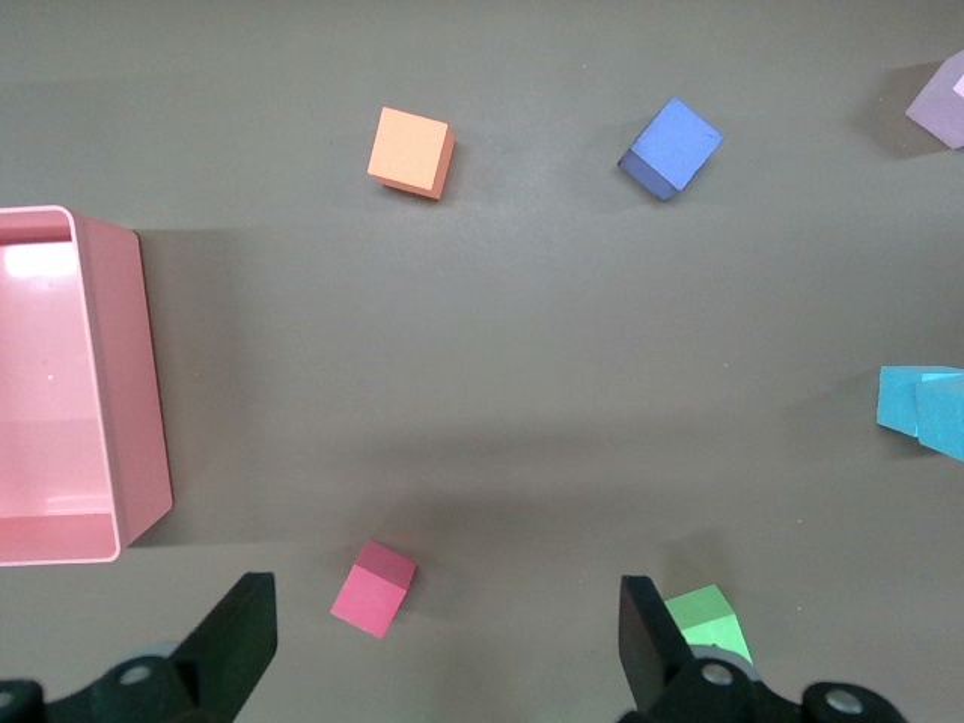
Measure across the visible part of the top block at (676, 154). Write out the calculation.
Actual size ≈ 5.7 cm
Edge pixels: (645, 128), (696, 171)
Size in pixels = √((696 - 645)² + (171 - 128)²) = 67 px
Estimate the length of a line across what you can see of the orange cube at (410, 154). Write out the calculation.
Actual size ≈ 6.4 cm
Edge pixels: (402, 188), (421, 116)
Size in pixels = √((421 - 402)² + (188 - 116)²) = 74 px
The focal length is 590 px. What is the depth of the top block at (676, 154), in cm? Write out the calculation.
Depth = focal length · actual size / size in pixels = 590 · 5.7 / 67 = 50.2 cm
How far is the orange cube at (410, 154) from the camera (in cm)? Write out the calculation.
Depth = focal length · actual size / size in pixels = 590 · 6.4 / 74 = 51.0 cm
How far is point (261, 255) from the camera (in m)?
0.59
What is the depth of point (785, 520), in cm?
60.7
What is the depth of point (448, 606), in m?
0.63
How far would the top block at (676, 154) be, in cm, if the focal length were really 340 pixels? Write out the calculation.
Depth = focal length · actual size / size in pixels = 340 · 5.7 / 67 = 28.9 cm
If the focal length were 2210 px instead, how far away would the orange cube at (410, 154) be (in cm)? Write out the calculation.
Depth = focal length · actual size / size in pixels = 2210 · 6.4 / 74 = 191.1 cm
